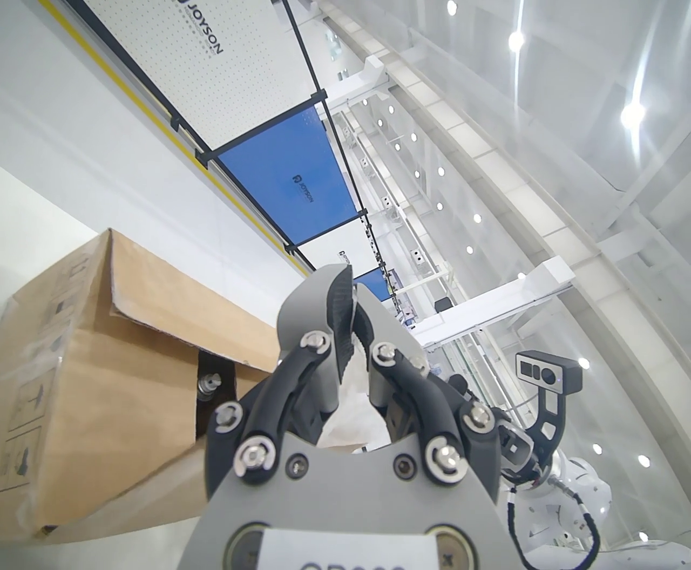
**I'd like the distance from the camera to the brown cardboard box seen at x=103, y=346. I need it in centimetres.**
18.9 cm.

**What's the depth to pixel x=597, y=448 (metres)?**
5.040 m.

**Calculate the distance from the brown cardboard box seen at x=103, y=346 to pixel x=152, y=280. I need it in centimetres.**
7.7 cm.

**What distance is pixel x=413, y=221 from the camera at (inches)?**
303.1 in.

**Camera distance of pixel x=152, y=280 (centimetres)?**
24.5 cm.

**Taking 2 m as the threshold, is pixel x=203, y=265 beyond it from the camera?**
No.

